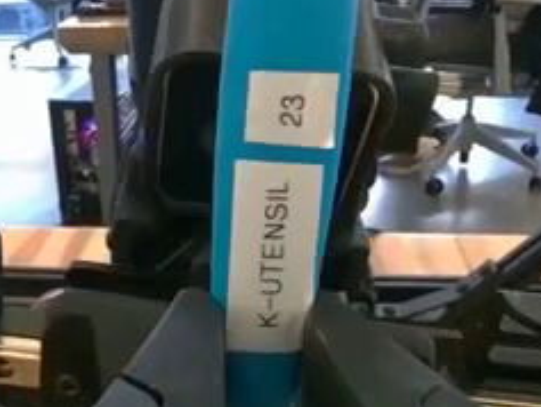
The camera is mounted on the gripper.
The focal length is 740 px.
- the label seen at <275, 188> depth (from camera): 9.4 cm
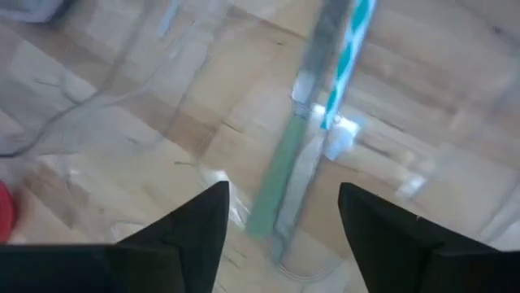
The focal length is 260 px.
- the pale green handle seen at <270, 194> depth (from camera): 20.6 cm
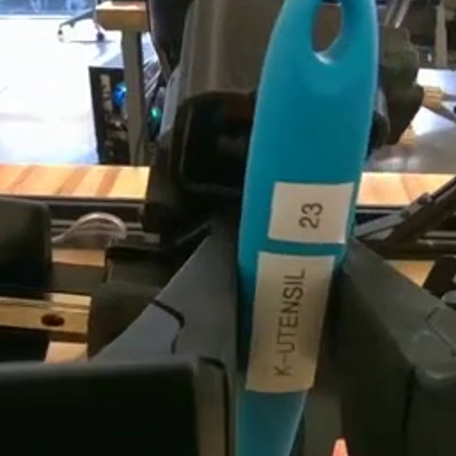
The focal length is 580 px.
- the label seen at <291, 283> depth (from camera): 8.6 cm
